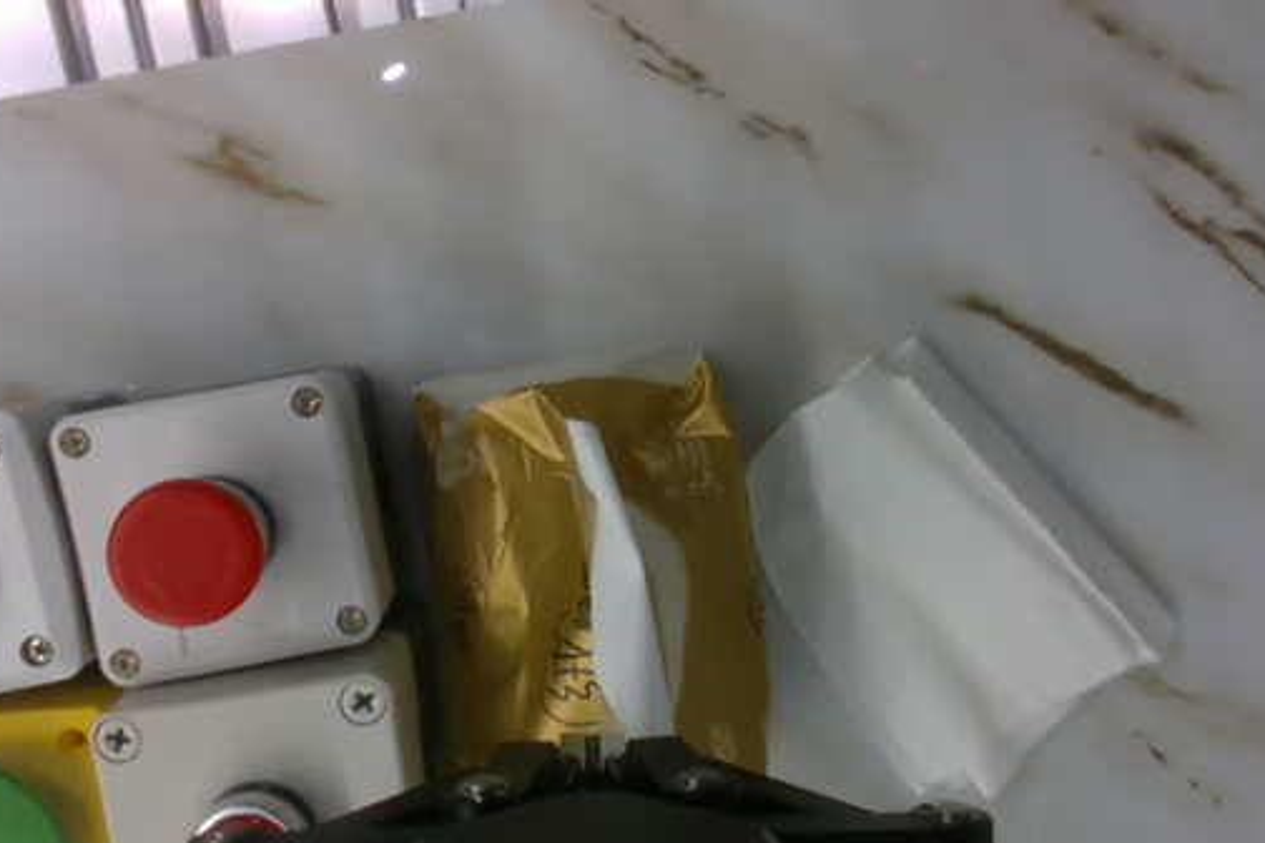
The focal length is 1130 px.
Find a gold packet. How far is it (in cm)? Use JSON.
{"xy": [523, 693], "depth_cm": 31.8}
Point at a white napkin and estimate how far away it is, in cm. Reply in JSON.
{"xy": [970, 610], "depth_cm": 36.5}
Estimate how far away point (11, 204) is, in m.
0.34
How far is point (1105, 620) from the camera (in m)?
0.36
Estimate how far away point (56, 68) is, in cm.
33.9
